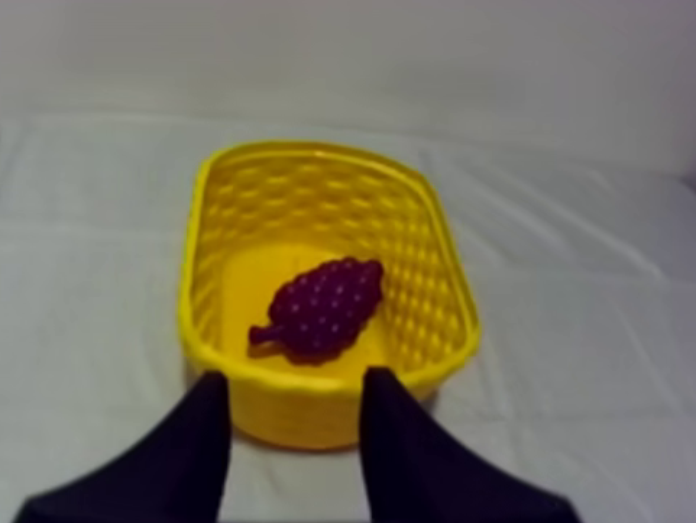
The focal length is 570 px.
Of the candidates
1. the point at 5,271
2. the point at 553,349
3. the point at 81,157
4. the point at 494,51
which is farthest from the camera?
the point at 494,51

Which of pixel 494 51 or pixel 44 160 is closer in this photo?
pixel 44 160

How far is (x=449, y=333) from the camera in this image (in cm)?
34.9

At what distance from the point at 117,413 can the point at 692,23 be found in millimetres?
742

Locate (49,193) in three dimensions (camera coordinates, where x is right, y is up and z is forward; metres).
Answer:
(-0.272, 0.063, 0.461)

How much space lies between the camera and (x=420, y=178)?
16.24 inches

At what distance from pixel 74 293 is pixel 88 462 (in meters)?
0.142

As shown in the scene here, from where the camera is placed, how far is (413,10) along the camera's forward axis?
542mm

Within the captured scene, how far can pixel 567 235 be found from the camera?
0.568m

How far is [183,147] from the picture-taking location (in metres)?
0.542

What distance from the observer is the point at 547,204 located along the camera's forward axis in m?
0.598

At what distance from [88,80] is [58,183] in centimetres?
14.1

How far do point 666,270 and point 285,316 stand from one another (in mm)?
444

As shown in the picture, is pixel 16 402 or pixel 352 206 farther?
pixel 352 206

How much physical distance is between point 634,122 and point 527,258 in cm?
30.6

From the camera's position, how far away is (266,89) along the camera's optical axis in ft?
1.914

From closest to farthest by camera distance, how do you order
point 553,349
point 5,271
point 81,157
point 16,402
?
point 16,402
point 5,271
point 553,349
point 81,157

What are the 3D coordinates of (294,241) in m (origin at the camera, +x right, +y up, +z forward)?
(-0.044, 0.017, 0.460)

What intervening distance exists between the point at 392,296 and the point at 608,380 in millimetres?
206

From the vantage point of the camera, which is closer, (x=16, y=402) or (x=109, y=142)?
(x=16, y=402)

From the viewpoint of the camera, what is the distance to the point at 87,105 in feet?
1.815

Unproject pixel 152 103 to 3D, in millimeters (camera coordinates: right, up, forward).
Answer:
(-211, 172, 568)

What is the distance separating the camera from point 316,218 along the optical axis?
45.2 cm
